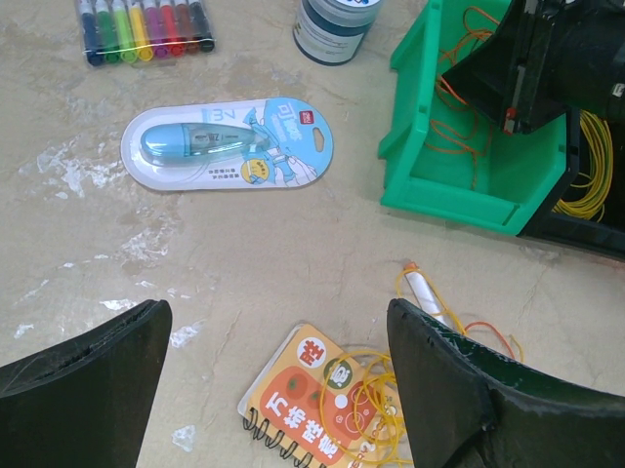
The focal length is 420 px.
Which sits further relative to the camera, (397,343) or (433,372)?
(397,343)

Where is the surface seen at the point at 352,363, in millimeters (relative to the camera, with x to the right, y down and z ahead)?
(29, 97, 316)

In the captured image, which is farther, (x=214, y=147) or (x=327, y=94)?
(x=327, y=94)

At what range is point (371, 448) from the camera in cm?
30.3

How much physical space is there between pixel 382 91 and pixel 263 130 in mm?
119

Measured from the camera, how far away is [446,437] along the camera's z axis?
0.091m

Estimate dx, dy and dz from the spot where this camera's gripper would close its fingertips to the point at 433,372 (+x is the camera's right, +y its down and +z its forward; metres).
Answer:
(0.041, 0.007, -0.047)

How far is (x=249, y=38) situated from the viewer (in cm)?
36.6

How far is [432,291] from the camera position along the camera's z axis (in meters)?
0.348

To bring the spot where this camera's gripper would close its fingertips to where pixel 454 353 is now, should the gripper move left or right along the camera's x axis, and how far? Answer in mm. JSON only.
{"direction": "right", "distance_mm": 44}

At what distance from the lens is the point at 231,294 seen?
315 millimetres

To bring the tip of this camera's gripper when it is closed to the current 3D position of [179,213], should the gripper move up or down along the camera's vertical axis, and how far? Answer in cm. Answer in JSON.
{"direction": "up", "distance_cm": 4.2}

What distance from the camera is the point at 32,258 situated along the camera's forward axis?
289mm

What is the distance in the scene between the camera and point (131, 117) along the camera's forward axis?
1.073ft

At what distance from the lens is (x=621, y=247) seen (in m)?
0.362

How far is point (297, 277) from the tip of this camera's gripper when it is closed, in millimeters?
182

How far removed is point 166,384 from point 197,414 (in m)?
0.031

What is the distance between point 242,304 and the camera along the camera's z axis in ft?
1.036

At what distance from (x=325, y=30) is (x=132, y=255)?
0.761ft

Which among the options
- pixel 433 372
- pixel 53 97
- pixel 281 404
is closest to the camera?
pixel 433 372

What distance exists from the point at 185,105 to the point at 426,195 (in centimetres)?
20.4

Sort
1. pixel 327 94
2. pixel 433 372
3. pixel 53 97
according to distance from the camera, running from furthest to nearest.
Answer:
pixel 327 94 > pixel 53 97 > pixel 433 372

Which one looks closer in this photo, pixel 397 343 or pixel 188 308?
pixel 397 343

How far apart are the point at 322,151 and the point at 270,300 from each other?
0.132 metres

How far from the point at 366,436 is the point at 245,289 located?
0.139 metres

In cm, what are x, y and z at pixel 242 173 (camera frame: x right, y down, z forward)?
(-5.6, -4.9, 33.5)

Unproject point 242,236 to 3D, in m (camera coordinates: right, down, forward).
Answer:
(-0.055, 0.002, 0.327)
